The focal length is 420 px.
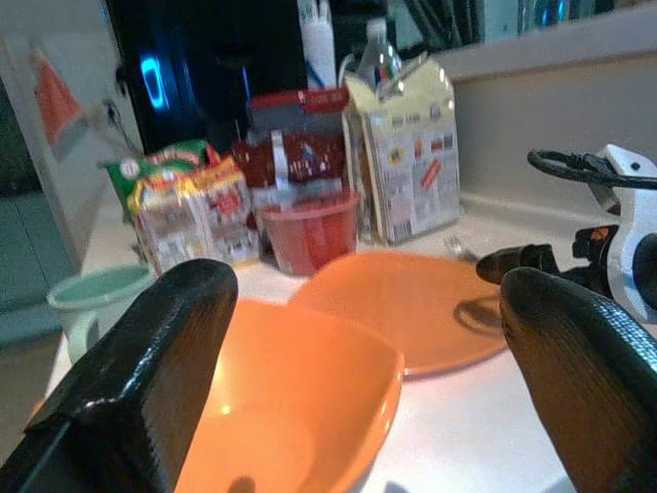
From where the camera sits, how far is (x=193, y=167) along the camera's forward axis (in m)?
0.58

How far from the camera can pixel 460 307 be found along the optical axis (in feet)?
1.25

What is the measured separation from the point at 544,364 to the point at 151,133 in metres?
0.66

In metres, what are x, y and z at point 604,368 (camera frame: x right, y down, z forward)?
(0.042, 0.019, 0.064)

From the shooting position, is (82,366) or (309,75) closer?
(82,366)

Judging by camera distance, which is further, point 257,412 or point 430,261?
point 430,261

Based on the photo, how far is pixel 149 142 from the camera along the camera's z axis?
63.0 cm

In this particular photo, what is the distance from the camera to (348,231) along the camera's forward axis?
507 mm

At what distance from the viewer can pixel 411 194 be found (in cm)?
54.7

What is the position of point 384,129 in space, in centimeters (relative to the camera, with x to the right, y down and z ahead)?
(6.3, -14.0, 50.7)

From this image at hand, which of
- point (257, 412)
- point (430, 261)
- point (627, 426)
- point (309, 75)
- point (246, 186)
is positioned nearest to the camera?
point (627, 426)

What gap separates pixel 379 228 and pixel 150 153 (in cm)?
37.0

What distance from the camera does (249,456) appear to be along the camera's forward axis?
0.25m

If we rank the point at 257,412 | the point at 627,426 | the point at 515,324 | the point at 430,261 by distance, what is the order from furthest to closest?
the point at 430,261, the point at 257,412, the point at 515,324, the point at 627,426

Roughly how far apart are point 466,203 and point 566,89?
0.677 ft

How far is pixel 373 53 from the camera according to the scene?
0.60 meters

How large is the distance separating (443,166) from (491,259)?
231 millimetres

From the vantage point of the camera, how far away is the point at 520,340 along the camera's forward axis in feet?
0.30

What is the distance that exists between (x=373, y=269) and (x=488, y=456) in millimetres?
260

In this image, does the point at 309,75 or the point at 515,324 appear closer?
the point at 515,324

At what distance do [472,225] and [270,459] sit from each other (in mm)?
439

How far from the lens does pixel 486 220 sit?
586 millimetres

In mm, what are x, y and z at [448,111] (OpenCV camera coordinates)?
(151, -175, 544)
